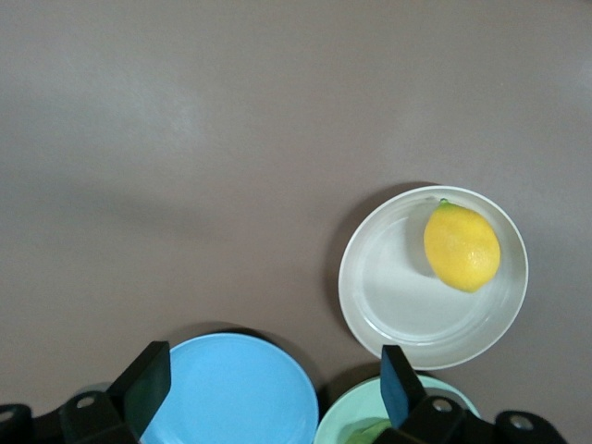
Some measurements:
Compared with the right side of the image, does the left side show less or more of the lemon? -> Less
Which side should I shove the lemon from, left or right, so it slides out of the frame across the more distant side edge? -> Right
